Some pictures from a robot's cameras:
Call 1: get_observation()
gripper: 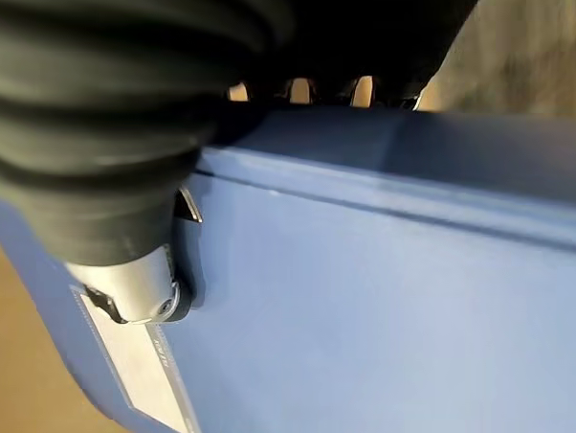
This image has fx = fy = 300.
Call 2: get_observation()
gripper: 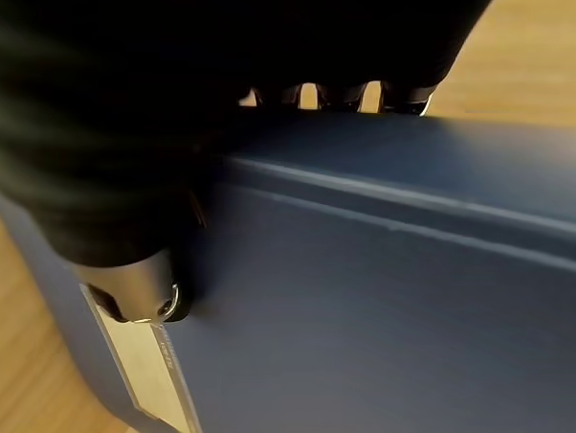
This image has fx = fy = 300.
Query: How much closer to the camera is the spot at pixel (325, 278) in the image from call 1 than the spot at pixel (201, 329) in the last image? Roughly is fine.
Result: 2 cm
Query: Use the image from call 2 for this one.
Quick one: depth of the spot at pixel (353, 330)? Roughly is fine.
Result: 8 cm
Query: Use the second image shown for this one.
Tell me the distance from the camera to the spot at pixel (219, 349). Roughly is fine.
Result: 10 cm
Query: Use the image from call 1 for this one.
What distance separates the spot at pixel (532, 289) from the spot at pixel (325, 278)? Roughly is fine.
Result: 4 cm
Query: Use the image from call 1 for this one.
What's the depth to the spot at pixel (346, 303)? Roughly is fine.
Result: 8 cm
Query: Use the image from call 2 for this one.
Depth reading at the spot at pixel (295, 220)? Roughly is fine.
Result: 7 cm
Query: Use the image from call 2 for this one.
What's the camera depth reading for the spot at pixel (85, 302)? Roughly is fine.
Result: 14 cm
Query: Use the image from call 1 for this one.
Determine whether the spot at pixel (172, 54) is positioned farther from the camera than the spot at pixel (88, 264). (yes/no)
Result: No
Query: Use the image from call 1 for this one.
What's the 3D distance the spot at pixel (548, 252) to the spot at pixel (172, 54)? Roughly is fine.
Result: 8 cm
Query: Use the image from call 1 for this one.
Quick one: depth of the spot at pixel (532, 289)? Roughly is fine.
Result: 7 cm
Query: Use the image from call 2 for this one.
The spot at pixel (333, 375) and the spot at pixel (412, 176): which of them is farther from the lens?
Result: The spot at pixel (333, 375)
